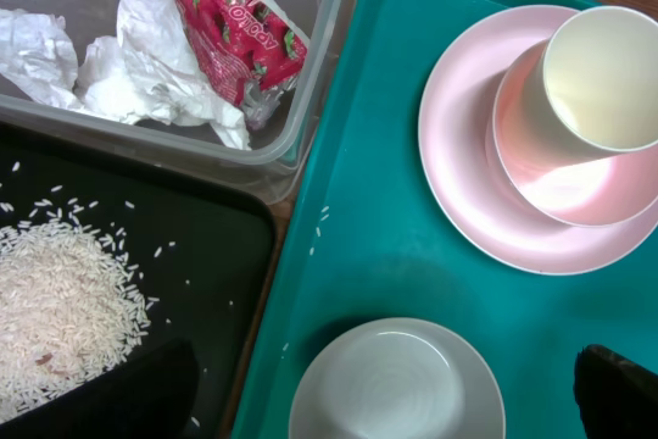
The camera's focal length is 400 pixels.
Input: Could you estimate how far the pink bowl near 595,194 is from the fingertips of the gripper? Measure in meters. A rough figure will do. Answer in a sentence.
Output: The distance from the fingertips to the pink bowl near 595,194 is 0.24 meters.
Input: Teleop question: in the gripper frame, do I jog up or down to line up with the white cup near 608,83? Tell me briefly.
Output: You'd move up.
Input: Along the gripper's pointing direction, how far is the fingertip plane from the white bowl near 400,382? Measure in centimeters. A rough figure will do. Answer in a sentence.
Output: Only counting the approach direction, the white bowl near 400,382 is forward of the fingertip plane by 12 centimeters.
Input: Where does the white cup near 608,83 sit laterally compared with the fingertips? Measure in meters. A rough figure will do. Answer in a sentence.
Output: The TCP must translate sideways to align with the white cup near 608,83, by 0.13 meters to the right.
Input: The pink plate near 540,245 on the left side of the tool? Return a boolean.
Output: False
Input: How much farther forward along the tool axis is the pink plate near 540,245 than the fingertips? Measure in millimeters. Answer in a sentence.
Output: The approach-axis offset between the TCP and the pink plate near 540,245 is 167 millimeters.
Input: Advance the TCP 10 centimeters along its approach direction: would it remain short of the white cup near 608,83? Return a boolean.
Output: True
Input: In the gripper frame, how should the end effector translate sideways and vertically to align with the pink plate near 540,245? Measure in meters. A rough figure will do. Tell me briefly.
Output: Shift 0.10 meters to the right and 0.06 meters down.
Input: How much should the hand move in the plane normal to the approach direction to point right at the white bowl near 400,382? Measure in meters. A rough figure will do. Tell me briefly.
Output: Shift 0.01 meters to the right and 0.14 meters down.
